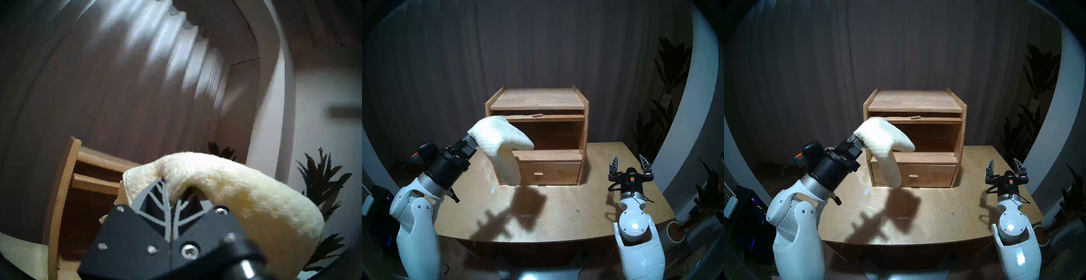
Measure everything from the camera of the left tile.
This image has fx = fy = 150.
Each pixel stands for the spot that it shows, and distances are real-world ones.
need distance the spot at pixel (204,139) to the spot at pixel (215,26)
1.80 meters
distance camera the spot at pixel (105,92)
1.03 meters
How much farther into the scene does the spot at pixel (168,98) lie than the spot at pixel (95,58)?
0.47 meters
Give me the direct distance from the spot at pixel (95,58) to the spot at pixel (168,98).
0.72 meters
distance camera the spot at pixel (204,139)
1.85 meters
